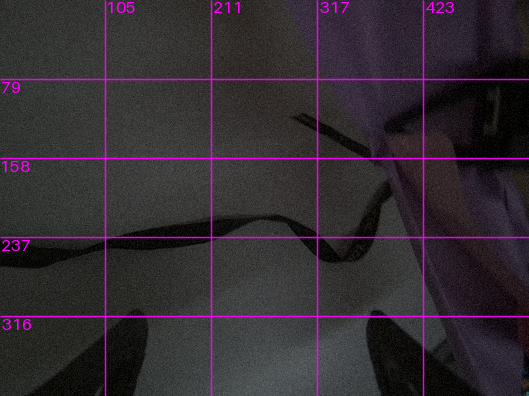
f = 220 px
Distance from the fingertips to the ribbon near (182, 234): 7.5 in.
